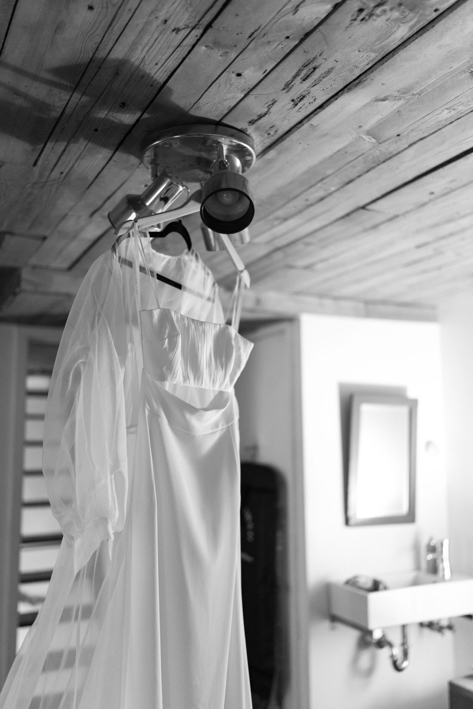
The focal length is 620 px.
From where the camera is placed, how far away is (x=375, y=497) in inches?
110

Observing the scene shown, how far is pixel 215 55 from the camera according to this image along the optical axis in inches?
42.0

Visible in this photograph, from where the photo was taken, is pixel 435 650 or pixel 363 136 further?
pixel 435 650

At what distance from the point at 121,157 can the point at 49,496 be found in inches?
30.4

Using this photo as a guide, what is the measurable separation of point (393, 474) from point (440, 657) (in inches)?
34.8

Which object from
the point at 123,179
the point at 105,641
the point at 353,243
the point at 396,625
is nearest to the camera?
the point at 105,641

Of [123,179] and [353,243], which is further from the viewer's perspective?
[353,243]

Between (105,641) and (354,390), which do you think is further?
(354,390)

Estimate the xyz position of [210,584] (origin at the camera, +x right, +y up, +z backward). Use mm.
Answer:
(-57, -505, -1349)

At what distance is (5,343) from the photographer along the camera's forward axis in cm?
279

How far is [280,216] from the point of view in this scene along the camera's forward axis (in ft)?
5.98

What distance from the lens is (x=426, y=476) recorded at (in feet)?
9.73

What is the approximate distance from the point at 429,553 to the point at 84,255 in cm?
205

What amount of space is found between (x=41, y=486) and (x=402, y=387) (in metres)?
2.04

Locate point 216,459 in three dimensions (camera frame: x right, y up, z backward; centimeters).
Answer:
(-5, -25, -145)

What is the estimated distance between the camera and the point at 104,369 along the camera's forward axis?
49.8 inches

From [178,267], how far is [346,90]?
23.4 inches

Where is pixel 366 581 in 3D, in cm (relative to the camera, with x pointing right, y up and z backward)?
(56, -98, -265)

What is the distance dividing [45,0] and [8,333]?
2058mm

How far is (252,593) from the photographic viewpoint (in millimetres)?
2811

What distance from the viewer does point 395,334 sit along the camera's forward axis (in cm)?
300

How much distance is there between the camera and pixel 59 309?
260 centimetres

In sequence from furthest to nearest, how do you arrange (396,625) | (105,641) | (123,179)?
1. (396,625)
2. (123,179)
3. (105,641)
